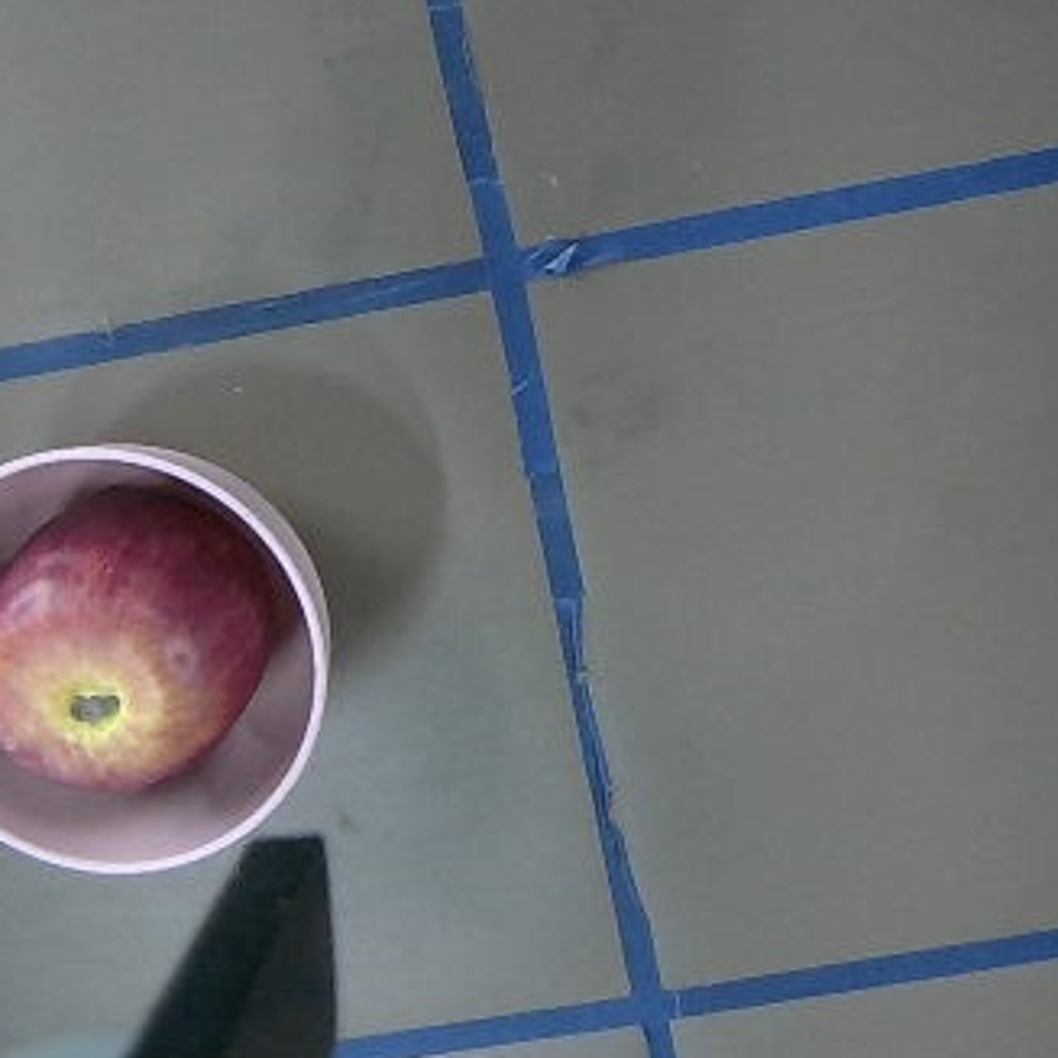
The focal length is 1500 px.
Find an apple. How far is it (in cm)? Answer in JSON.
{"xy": [124, 632], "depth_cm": 38.1}
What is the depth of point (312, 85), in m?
0.424
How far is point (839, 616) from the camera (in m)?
0.445
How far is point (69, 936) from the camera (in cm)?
47.1
